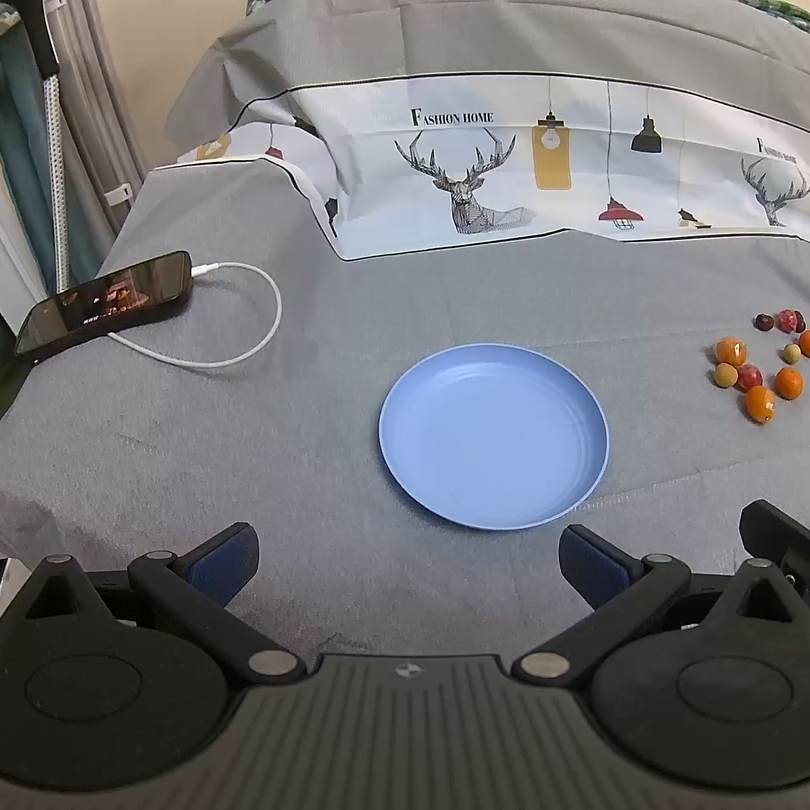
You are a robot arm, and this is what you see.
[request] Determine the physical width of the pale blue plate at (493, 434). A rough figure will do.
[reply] About 20 cm
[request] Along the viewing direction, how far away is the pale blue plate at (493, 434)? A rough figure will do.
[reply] About 40 cm
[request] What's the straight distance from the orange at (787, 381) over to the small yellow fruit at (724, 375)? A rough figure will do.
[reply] About 9 cm
